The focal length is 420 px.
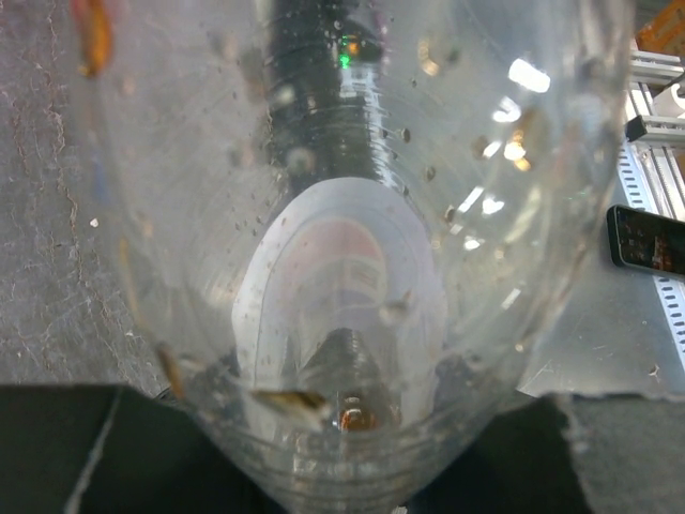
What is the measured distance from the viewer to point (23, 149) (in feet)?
1.134

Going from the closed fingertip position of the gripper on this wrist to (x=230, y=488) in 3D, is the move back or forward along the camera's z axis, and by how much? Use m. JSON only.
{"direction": "back", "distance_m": 0.118}

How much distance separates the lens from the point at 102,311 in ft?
1.080

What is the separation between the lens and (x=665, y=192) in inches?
22.83

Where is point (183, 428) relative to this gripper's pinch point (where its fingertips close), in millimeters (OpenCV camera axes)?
(-11, -6, -116)

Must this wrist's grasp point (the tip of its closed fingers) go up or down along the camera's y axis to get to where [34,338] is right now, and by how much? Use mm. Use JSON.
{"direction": "down", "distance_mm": 41}

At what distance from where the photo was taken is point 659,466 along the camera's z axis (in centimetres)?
3.1

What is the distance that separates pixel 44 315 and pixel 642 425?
0.383 meters

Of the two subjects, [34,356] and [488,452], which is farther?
[34,356]

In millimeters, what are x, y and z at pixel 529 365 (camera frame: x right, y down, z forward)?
(186, 111, 430)

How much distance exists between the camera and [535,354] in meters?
0.436

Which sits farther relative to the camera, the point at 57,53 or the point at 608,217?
the point at 608,217

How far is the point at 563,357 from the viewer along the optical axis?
448mm

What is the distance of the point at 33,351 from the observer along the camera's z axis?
307mm

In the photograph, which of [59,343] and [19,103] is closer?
[59,343]

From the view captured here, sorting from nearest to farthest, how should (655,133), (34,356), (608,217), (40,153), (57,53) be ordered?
(34,356) → (40,153) → (57,53) → (608,217) → (655,133)

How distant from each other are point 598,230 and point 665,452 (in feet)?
1.863

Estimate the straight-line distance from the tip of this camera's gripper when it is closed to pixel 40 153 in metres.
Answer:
0.343

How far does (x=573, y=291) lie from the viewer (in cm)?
47.8

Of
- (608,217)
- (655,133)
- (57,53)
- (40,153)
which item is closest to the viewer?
(40,153)

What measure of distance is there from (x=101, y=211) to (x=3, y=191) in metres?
0.071

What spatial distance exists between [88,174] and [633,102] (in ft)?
2.338

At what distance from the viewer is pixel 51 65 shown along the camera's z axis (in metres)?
0.373

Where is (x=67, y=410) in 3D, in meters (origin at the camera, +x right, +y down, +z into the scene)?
(-0.022, 0.012, 0.033)

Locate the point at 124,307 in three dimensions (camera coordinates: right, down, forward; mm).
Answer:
(-180, 40, 335)

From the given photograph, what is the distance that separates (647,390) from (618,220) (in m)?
0.202

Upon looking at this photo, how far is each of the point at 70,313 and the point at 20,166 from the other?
131mm
